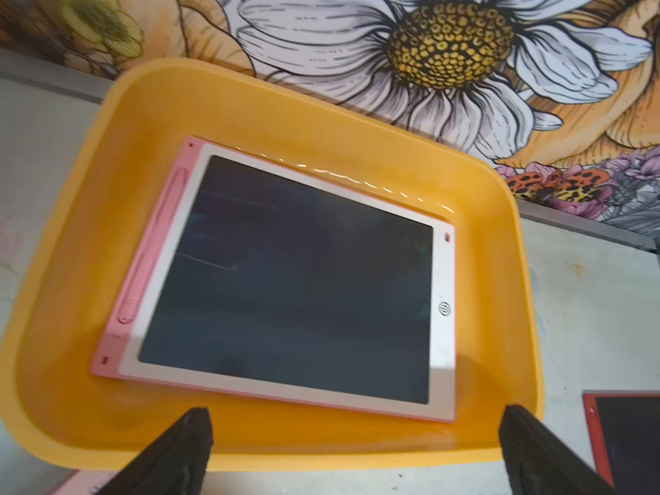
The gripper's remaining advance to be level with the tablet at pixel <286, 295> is 16.0 cm.
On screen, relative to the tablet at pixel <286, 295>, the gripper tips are lower.
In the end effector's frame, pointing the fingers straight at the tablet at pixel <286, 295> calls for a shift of 6.2 cm left and 6.6 cm down.
